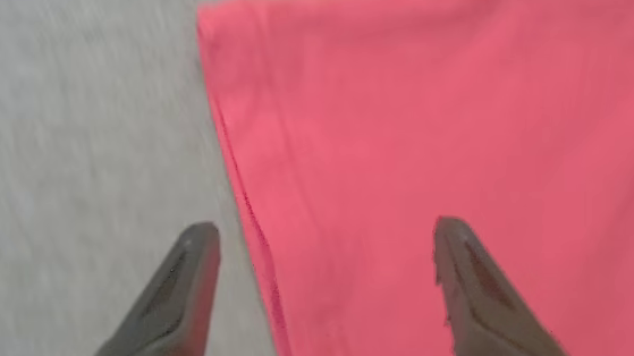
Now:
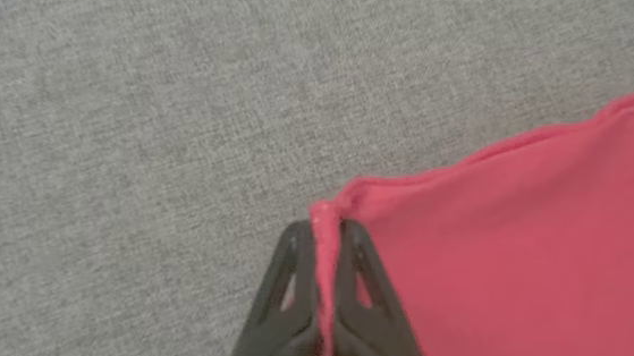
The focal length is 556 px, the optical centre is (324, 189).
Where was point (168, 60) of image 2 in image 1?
out of view
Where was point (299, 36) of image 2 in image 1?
out of view
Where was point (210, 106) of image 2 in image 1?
out of view
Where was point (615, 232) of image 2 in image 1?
[515, 47]
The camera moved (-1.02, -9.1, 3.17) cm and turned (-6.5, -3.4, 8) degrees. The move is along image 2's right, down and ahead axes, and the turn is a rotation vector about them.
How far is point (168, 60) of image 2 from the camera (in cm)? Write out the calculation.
Match in image 1: out of view, so can't triangulate
Depth by eye ~ 14.9 cm
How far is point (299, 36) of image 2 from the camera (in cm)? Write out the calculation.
Match in image 1: out of view, so can't triangulate
Depth by eye ~ 15.6 cm
